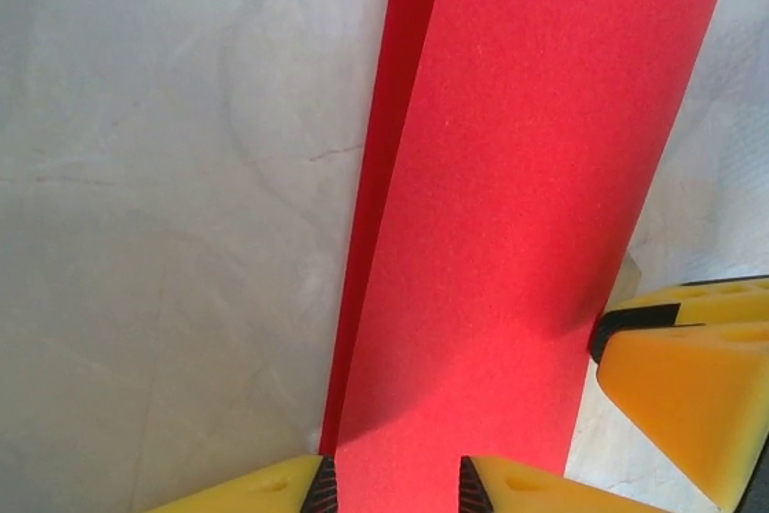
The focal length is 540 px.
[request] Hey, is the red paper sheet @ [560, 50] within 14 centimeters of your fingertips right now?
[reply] yes
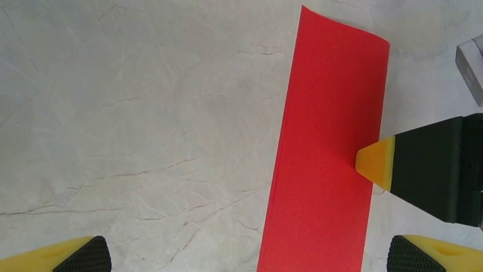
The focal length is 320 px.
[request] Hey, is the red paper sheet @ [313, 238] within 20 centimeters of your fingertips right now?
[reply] yes
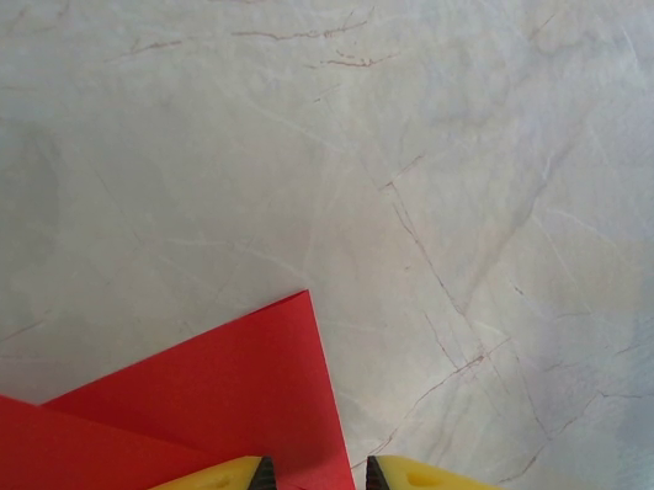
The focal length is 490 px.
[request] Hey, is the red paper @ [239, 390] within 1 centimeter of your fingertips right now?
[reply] no
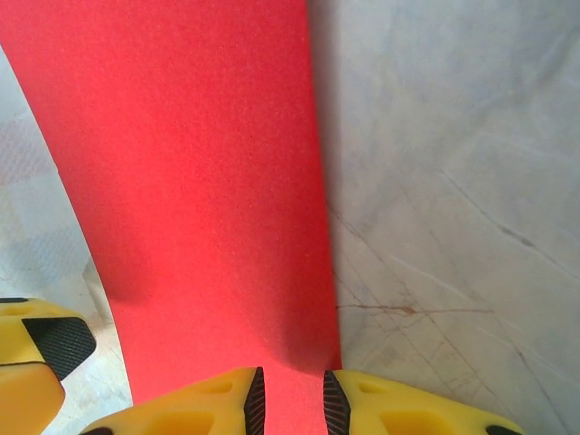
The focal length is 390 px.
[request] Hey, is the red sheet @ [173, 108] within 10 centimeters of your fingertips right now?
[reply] yes
